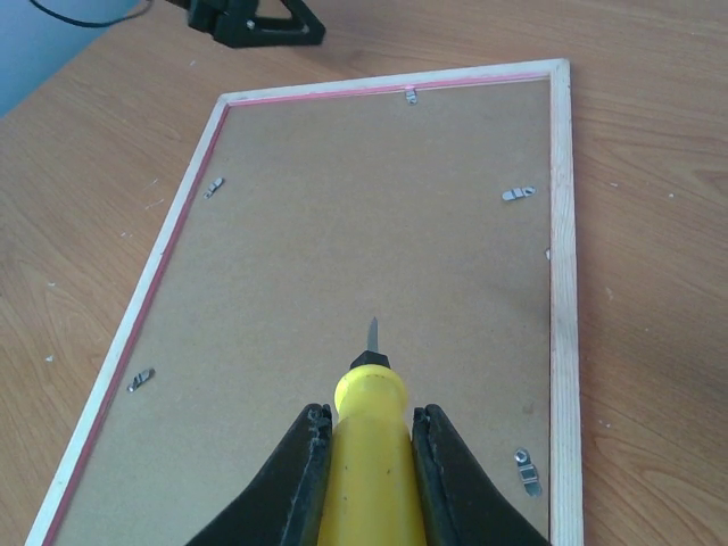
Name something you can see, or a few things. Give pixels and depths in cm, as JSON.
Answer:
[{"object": "backing board", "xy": [364, 226], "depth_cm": 35.1}, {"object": "yellow-handled screwdriver", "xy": [370, 438], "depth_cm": 7.5}]

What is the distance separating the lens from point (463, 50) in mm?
417

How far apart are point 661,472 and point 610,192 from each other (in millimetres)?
179

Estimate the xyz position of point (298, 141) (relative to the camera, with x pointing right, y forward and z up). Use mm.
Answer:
(-61, 420, 122)

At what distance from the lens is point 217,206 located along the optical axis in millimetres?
407

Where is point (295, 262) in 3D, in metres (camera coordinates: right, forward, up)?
(-0.054, 0.352, 0.007)

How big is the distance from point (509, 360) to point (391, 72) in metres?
0.299

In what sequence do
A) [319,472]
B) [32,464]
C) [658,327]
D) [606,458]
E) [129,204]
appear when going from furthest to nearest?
[129,204], [32,464], [658,327], [606,458], [319,472]

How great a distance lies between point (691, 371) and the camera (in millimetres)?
246

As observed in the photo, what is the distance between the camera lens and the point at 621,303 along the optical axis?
273mm

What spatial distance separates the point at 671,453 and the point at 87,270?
1.559 feet

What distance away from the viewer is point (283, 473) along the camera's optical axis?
0.063 metres

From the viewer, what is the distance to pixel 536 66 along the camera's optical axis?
1.243ft

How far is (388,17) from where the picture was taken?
47.4 centimetres

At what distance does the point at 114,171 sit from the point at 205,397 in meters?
0.302

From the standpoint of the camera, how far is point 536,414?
0.257 m

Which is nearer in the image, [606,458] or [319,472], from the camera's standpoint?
[319,472]

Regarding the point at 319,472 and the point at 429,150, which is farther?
the point at 429,150
